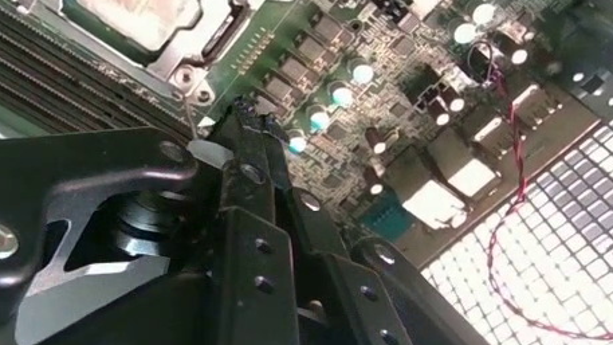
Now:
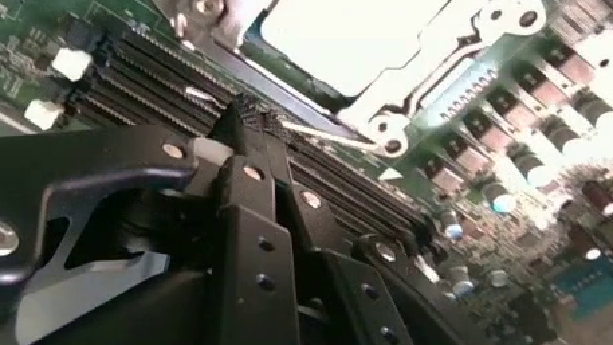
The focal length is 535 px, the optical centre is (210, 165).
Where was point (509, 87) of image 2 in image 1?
[286, 46]
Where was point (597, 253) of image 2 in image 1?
[379, 188]
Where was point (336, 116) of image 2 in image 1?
[146, 69]
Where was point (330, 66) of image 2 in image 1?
[135, 26]
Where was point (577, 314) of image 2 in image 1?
hidden
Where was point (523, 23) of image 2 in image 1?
out of view
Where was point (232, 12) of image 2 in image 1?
out of view
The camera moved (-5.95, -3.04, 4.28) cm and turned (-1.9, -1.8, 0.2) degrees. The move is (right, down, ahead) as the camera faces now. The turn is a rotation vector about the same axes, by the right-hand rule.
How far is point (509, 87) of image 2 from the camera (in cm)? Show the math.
Match in image 1: (286, 46)
Lens distortion: small
Corrected for the turn = (286, 46) rotated by (1.9, 1.8, -0.2) degrees = (303, 26)
Shift in x = 303 - 509 = -206 px
Pixels from centre = 303 - 210 = 93 px
Depth = (focal length · move right - pixels from centre · move ahead) / shift = (535 · (-5.95) - 93 · 4.28) / (-206) = (-3183.25 - 398.04) / (-206) = -3581.29 / (-206) = 17.4 cm
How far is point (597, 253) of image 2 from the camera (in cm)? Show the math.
Match in image 1: (379, 188)
Lens distortion: too large to triangulate
Estimated depth ≈ 19.5 cm
